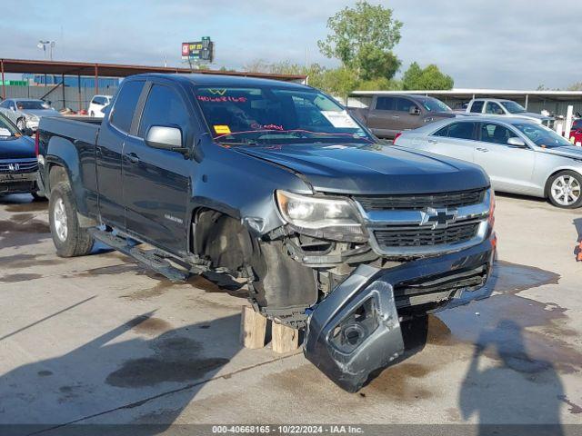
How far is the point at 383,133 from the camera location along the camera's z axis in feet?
74.9

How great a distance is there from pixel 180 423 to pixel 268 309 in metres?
0.93

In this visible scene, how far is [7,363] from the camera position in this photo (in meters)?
4.62

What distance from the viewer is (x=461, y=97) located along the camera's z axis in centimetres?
5084

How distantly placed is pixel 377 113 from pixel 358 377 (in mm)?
19736

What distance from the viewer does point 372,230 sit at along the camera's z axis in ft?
13.5

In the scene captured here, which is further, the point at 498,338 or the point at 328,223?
the point at 498,338

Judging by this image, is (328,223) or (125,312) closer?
(328,223)

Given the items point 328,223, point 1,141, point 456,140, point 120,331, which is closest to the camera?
point 328,223

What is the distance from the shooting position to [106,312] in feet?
18.9

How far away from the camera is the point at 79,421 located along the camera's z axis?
385 centimetres

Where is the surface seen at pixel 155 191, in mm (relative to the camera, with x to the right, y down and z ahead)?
(-1119, -222, 5578)

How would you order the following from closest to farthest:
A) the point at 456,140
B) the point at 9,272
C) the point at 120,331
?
1. the point at 120,331
2. the point at 9,272
3. the point at 456,140

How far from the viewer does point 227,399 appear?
4211 mm

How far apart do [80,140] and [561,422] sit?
523 cm

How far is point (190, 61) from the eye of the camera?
76250 mm

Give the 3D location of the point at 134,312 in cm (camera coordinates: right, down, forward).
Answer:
(-136, 81, 582)

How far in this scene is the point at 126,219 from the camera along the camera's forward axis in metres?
6.16

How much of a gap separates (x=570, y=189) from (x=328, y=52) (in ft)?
199

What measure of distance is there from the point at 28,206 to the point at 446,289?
29.2 ft

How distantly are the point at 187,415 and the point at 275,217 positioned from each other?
1.29 metres

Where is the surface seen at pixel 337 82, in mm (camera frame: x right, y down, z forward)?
(4529, -13147, 65125)

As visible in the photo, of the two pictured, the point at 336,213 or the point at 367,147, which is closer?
the point at 336,213
